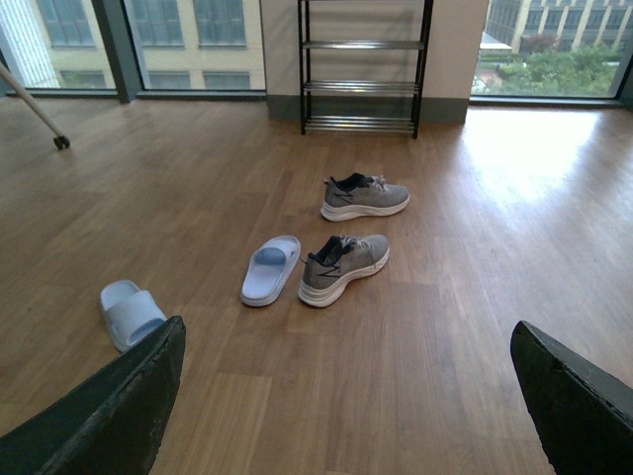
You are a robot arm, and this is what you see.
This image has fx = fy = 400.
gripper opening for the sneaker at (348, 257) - 4 in
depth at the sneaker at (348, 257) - 35 in
